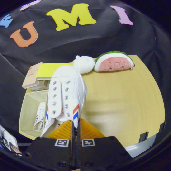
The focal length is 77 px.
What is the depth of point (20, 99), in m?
0.800
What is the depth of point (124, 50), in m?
0.561
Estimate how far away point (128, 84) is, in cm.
41.1
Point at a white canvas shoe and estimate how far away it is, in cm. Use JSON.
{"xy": [64, 95], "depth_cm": 14.2}
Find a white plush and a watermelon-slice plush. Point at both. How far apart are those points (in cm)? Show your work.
White plush: at (84, 63), depth ≈ 48.4 cm
Watermelon-slice plush: at (113, 62), depth ≈ 41.7 cm
Gap across the image ≈ 18.3 cm
Depth gap = 48.4 − 41.7 = 6.7 cm
Total distance = √(gap across the image² + depth gap²) = √(18.3² + 6.7²) = 19.5 cm
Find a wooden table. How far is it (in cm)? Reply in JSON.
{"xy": [124, 99], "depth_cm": 36.7}
